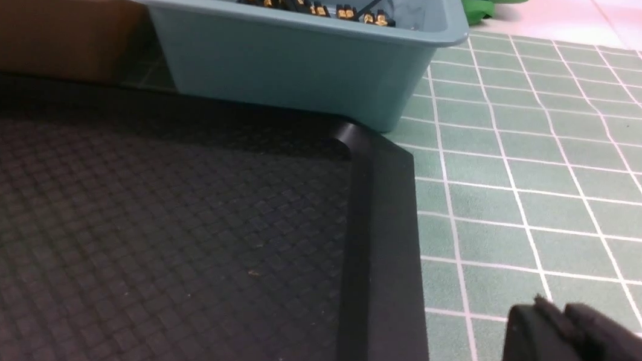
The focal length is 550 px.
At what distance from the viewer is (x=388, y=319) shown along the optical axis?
24.0cm

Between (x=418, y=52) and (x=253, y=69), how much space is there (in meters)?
0.115

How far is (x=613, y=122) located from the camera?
46.7 centimetres

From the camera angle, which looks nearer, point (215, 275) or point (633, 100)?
point (215, 275)

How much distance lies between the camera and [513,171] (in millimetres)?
394

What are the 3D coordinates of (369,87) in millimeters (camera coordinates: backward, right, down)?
(-392, 35, -67)

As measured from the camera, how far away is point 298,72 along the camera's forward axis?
15.29 inches

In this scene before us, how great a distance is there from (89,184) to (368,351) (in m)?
0.210

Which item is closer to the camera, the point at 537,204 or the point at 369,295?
the point at 369,295

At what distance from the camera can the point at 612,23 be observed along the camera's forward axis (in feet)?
2.387

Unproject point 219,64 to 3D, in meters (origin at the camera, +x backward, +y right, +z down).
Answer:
(-0.392, -0.071, -0.081)

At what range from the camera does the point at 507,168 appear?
39.7 centimetres

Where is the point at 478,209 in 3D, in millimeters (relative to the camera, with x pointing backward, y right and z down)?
(-355, 103, 19)

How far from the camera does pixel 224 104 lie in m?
0.409

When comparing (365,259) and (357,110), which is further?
(357,110)

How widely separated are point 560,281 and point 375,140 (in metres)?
0.142

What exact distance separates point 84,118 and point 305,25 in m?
0.175

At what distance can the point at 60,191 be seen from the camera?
337 millimetres

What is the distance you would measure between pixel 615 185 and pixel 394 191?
0.184 meters

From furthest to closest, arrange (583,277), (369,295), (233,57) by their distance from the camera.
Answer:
1. (233,57)
2. (583,277)
3. (369,295)

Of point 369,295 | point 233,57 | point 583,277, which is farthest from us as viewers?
point 233,57

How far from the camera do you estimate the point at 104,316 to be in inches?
10.45

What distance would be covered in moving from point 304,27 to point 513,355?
287 millimetres
